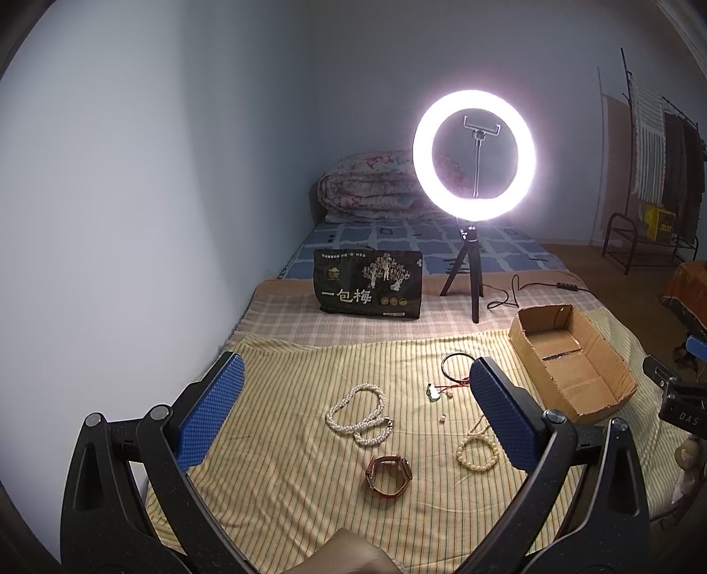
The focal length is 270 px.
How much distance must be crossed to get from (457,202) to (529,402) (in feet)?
1.59

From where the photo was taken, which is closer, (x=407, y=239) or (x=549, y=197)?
(x=407, y=239)

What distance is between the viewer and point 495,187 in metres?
0.48

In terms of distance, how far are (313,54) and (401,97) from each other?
61.9 centimetres

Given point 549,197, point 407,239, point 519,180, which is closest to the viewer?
point 519,180

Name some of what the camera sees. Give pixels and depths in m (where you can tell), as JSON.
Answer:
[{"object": "striped yellow cloth", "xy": [287, 486], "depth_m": 0.272}, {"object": "dark bangle", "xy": [458, 364]}, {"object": "tripod", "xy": [474, 269], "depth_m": 0.549}, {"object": "cream bead bracelet", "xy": [480, 453]}, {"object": "empty cardboard box", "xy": [570, 362], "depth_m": 0.382}, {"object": "brown-strap watch", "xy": [389, 475], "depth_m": 0.284}]

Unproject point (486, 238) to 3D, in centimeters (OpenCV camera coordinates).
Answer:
(55.8, -17.0, 104.6)

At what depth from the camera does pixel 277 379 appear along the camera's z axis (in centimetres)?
44.2

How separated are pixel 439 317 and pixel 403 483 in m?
0.38

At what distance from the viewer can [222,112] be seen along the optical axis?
50.1 centimetres

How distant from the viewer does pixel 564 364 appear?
382 mm

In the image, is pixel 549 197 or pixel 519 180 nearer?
pixel 519 180

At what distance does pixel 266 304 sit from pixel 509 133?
684 mm

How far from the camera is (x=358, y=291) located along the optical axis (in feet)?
1.94

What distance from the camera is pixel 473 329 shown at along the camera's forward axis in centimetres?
53.0

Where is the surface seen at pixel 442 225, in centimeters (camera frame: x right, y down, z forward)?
(41.1, -24.8, 121.0)

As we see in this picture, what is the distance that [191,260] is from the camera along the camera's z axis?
1.486 ft

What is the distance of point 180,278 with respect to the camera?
42.1cm
